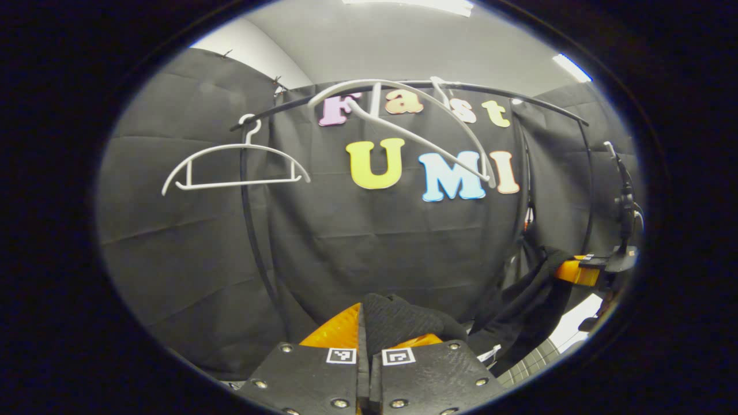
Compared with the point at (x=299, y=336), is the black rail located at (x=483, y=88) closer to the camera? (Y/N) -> Y
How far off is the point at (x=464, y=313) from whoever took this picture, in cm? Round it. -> 90 centimeters
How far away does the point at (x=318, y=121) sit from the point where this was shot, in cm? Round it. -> 100 centimeters
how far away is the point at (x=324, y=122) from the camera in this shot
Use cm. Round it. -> 101 centimeters
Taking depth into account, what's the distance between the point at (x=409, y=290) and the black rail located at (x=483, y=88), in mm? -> 1065 millimeters
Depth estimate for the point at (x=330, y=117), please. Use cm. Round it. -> 101 centimeters
